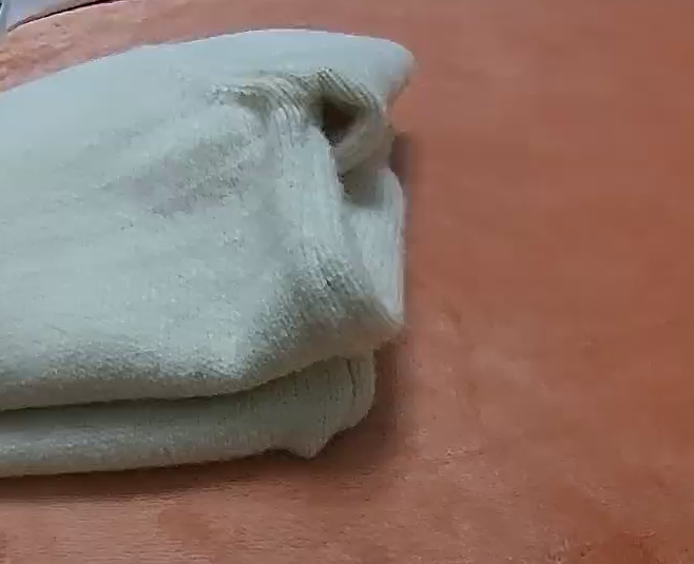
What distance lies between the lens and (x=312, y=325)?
0.16 m

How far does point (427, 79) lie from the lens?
42.8 cm

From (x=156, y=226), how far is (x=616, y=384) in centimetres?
14.8

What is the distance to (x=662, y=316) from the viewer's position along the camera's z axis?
21.2 cm

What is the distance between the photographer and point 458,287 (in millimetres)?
233

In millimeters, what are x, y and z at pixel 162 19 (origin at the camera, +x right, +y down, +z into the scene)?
(-228, -336, 751)

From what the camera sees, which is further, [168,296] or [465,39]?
[465,39]

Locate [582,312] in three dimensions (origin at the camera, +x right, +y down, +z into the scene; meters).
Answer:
(0.081, 0.008, 0.216)

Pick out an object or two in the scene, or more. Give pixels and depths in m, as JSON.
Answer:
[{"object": "garment", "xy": [96, 265], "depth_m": 0.186}]

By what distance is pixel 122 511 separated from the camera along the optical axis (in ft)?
0.56

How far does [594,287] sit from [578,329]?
26 mm

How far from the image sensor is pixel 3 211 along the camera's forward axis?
20.1 cm

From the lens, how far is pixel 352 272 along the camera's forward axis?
0.15 meters

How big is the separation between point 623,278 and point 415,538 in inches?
5.24

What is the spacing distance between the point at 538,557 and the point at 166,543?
0.324 feet

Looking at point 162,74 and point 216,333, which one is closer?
point 216,333

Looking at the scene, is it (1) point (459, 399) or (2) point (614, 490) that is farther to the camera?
(1) point (459, 399)

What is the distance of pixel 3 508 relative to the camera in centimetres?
17.6
